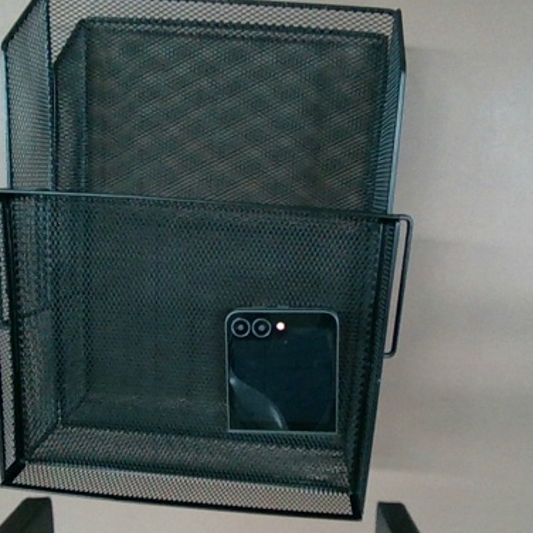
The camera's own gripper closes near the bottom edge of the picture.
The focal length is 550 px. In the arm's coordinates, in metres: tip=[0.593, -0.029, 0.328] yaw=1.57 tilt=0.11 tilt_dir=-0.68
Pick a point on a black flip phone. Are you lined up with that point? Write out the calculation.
Black flip phone: pixel (282, 349)
Where the gripper would land: (256, 350)
Offset right in the picture ≈ 0.017 m
Offset up in the picture ≈ 0.000 m
Picture right, in the arm's axes = (cos(yaw), sin(yaw)) = (cos(1.57), sin(1.57)) = (0.001, 1.000)
Picture up, in the arm's axes = (-sin(yaw), cos(yaw)) = (-1.000, 0.001)
Move = offset right · picture right + offset up · picture up = 0.017 · (0.001, 1.000) + 0.000 · (-1.000, 0.001) = (0.000, 0.017) m
New position = tip + move = (0.593, -0.029) + (0.000, 0.017) = (0.593, -0.012) m
Distance to move = √(0.000² + 0.017²) = 0.017 m
Lined up (within 0.02 m)? 0.017 < 0.02, so yes
